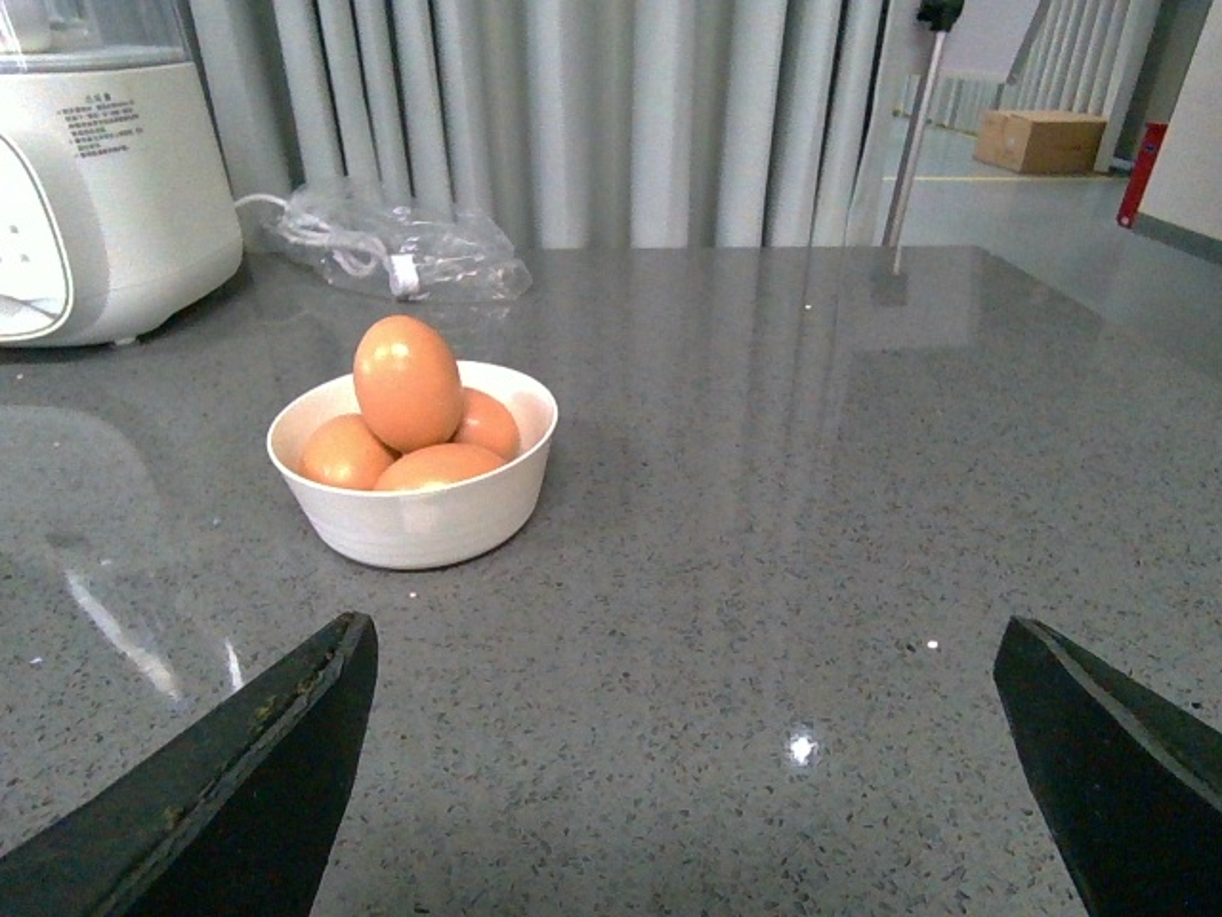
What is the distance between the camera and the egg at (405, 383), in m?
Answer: 0.301 m
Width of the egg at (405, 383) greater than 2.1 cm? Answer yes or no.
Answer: yes
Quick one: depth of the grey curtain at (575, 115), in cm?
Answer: 69.3 cm
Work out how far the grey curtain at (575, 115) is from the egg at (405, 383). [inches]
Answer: 19.3 in
